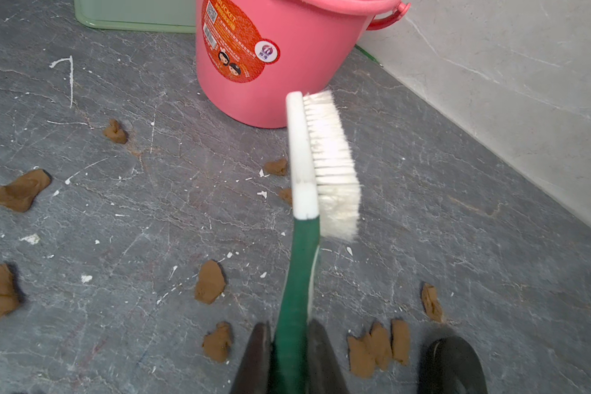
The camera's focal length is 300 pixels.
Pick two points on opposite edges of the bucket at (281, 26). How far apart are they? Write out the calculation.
Real size: about 18.9 cm
Opposite edges: (196, 16), (401, 0)
Apparent size = sqrt((401 - 196)^2 + (16 - 0)^2) = 206 px
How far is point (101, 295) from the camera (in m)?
0.232
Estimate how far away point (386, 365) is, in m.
0.278
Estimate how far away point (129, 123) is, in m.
0.313
